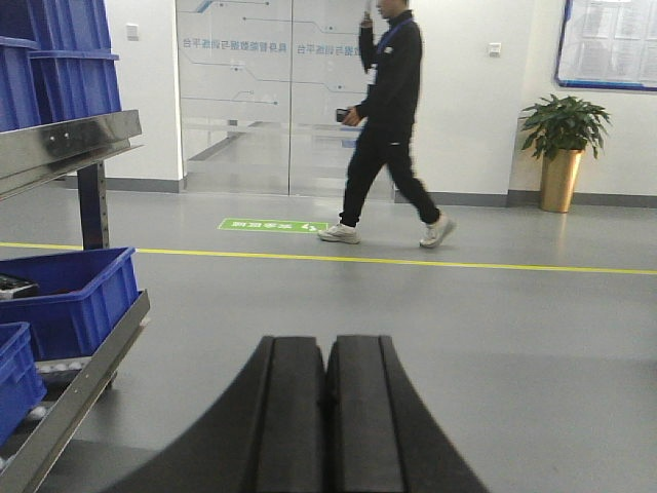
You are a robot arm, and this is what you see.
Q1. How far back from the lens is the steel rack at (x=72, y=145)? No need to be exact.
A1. 1.0 m.

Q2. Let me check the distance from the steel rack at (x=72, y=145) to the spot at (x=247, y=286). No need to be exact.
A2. 1.5 m.

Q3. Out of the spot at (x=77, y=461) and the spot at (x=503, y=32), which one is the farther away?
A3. The spot at (x=503, y=32).

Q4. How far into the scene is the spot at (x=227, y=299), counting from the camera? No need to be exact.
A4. 2.3 m.

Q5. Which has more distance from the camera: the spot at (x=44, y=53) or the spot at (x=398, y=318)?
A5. The spot at (x=398, y=318).

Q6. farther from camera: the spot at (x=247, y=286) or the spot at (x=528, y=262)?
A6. The spot at (x=528, y=262).

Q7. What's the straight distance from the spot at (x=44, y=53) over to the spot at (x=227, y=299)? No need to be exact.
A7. 1.5 m.

